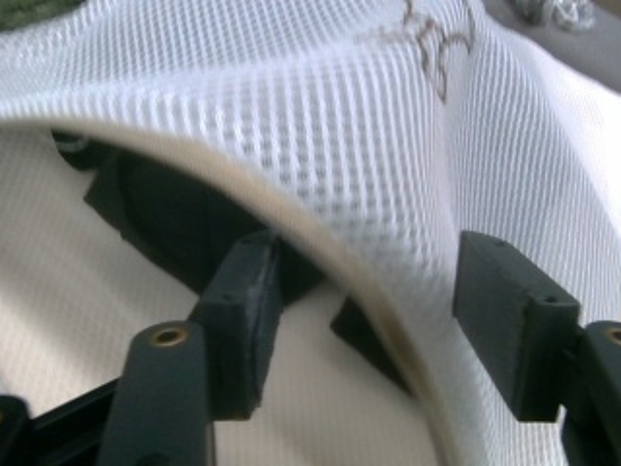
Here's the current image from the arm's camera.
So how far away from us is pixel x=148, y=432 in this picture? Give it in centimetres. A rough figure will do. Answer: 5 centimetres
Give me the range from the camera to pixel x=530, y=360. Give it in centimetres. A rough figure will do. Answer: 7 centimetres
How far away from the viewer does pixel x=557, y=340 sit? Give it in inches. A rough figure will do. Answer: 3 inches
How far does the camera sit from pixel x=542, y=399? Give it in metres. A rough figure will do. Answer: 0.07 metres
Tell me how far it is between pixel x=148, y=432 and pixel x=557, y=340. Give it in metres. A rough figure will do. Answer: 0.07 metres
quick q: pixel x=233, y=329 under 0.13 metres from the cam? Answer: yep
